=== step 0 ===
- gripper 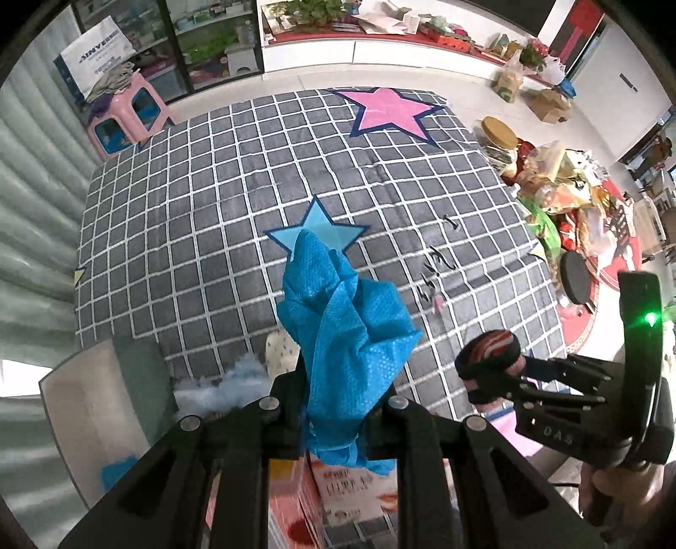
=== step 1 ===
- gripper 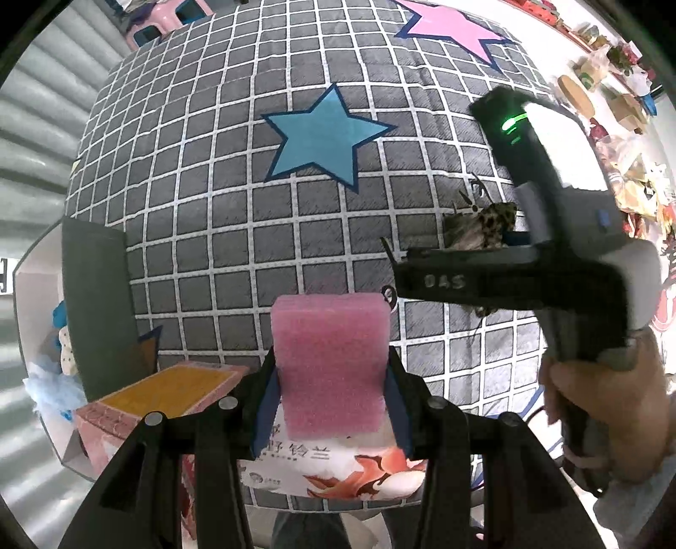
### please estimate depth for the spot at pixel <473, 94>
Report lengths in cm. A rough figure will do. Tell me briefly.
Maybe 21 cm.

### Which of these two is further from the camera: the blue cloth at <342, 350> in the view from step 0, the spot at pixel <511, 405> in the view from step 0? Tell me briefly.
The more distant is the spot at pixel <511, 405> in the view from step 0.

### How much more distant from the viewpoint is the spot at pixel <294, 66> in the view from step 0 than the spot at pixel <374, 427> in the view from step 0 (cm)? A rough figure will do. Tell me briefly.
My estimate is 107 cm.

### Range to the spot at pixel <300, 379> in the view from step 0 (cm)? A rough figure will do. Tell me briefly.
9 cm.

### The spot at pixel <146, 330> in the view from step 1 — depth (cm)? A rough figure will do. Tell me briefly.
23 cm or so.

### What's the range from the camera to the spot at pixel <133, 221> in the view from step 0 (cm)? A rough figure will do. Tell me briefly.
Its depth is about 32 cm.

